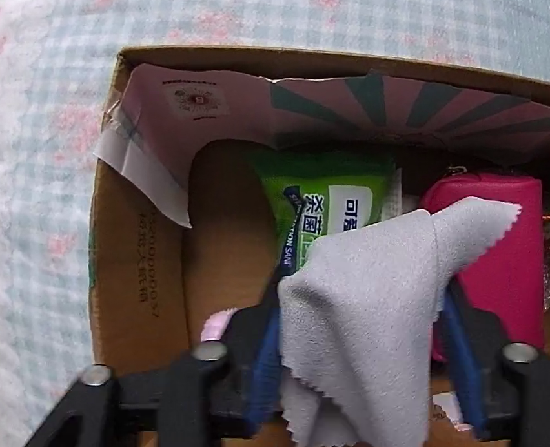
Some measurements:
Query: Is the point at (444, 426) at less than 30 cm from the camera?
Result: Yes
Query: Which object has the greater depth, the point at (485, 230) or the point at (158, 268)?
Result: point at (158, 268)
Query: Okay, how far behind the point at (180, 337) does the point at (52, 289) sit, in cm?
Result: 3.4
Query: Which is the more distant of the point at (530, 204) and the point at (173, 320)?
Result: point at (173, 320)
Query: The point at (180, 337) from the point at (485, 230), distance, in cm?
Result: 16.9
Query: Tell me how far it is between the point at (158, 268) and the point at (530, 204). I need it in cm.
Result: 19.1
